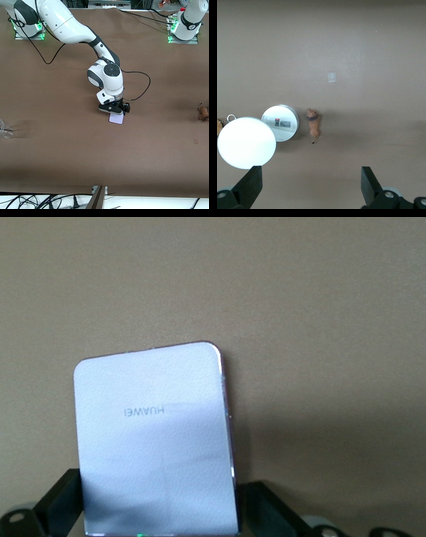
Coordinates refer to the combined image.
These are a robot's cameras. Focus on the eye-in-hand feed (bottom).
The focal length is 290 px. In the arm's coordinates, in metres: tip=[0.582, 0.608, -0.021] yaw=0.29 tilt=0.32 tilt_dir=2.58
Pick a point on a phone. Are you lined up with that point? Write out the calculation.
Phone: at (156, 439)
Going straight down, the gripper lands at: (170, 478)
Gap right in the image ≈ 0.004 m
Gap up in the image ≈ 0.026 m
Image right, in the arm's axes = (cos(yaw), sin(yaw)) = (cos(0.29), sin(0.29)) = (0.958, 0.286)
Image up, in the arm's axes = (-sin(yaw), cos(yaw)) = (-0.286, 0.958)
Move = gap right × image right + gap up × image up = 0.004 × (0.958, 0.286) + 0.026 × (-0.286, 0.958) = (-0.004, 0.026) m
Goal = tip + move = (0.582, 0.608) + (-0.004, 0.026) = (0.578, 0.634) m
Distance to move = √((-0.004)² + 0.026²) = 0.026 m
Lined up (within 0.02 m)? 0.026 ≥ 0.02, so no
